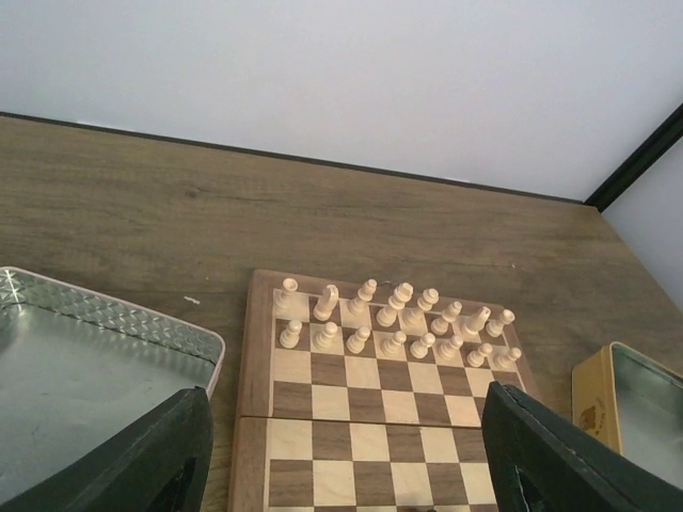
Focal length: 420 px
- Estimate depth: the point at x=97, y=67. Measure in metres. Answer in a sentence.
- The point at x=97, y=67 lies at roughly 0.465 m from the camera.
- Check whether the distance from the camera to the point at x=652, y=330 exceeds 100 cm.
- No
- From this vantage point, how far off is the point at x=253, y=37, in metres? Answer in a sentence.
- Looking through the camera, the point at x=253, y=37 is about 0.475 m away.
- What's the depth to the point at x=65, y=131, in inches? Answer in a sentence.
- In camera coordinates, the point at x=65, y=131 has a depth of 18.4 in.
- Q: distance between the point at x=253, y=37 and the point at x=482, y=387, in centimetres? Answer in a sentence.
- The point at x=253, y=37 and the point at x=482, y=387 sit about 45.0 cm from each other.
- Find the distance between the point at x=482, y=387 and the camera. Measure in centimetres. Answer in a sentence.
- The point at x=482, y=387 is at a depth of 39.3 cm.
